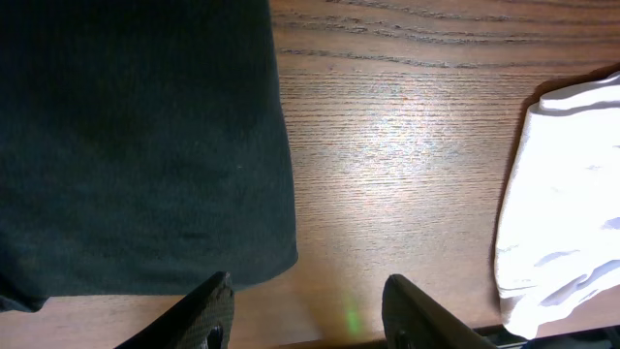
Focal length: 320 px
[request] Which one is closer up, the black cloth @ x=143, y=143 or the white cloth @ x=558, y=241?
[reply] The black cloth sits closer.
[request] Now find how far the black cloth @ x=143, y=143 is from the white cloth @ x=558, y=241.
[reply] I'd say 0.270 m.
